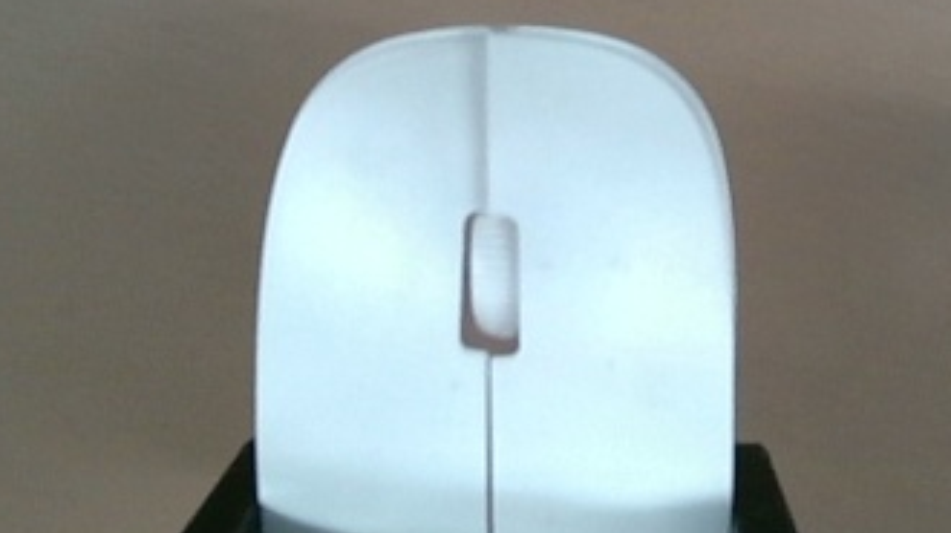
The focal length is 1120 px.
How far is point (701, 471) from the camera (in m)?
0.129
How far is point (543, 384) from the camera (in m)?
0.127
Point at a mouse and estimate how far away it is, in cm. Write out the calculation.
Location: (497, 286)
Edge pixels: (257, 409), (733, 409)
Span in the image = 733 - 257 = 476 px
True span ≈ 5.6 cm
Distance from the camera = focal length · true span / span in the image = 1120 · 5.6 / 476 = 13.2 cm
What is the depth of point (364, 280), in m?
0.129
